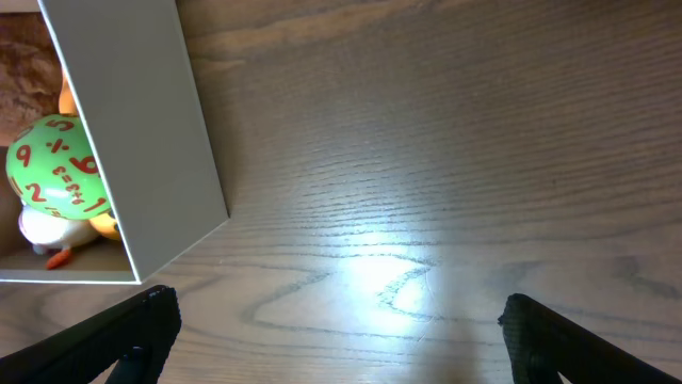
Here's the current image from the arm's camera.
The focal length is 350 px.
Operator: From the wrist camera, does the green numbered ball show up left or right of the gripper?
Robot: left
